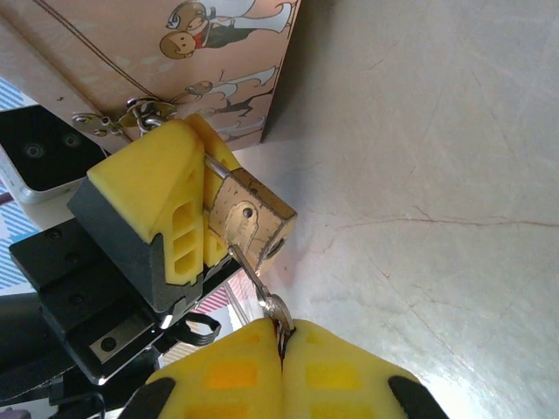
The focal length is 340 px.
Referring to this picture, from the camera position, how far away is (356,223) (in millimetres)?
151

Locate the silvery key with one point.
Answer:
(255,278)

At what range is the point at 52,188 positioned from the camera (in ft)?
0.55

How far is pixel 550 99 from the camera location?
0.07 metres

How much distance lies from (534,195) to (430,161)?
3.1 centimetres

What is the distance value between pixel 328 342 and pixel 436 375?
2.89 inches

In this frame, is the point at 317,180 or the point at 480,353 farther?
the point at 317,180

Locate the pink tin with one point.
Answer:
[167,52]

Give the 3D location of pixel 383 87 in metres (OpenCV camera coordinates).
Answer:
(0.036, -0.041, 0.113)

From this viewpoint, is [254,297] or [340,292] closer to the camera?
[340,292]

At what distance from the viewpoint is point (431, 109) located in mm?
96

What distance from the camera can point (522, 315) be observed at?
0.09m

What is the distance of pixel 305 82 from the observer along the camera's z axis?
16.3 cm

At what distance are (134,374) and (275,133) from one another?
18.5 cm

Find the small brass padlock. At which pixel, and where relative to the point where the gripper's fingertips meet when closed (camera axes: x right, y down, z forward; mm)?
(251, 216), offset (-9, -33, 25)

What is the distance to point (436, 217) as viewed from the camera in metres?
0.10

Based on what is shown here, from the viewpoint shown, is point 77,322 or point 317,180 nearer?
point 77,322

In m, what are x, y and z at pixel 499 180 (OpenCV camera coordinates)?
(0.054, -0.007, 0.082)

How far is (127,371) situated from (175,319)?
0.11 meters

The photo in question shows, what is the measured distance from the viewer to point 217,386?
2.47 inches
